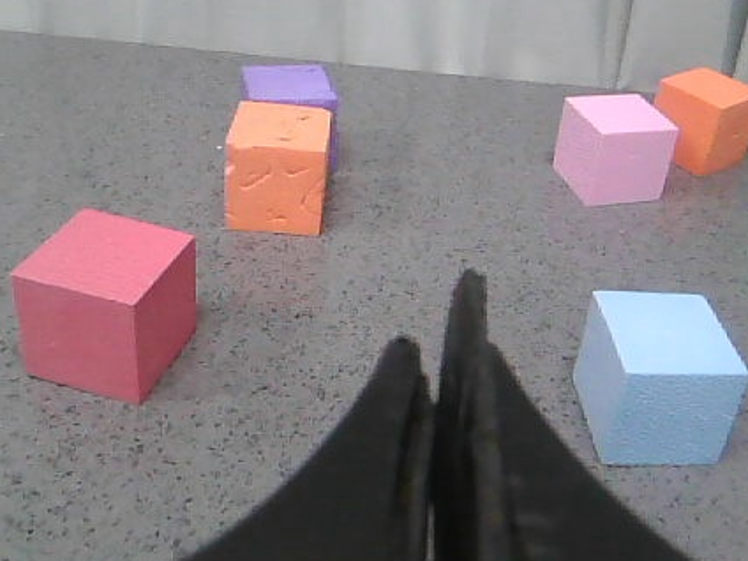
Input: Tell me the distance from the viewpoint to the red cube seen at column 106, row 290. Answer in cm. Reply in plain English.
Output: 39.1 centimeters, roughly.
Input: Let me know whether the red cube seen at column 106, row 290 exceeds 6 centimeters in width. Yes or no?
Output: Yes
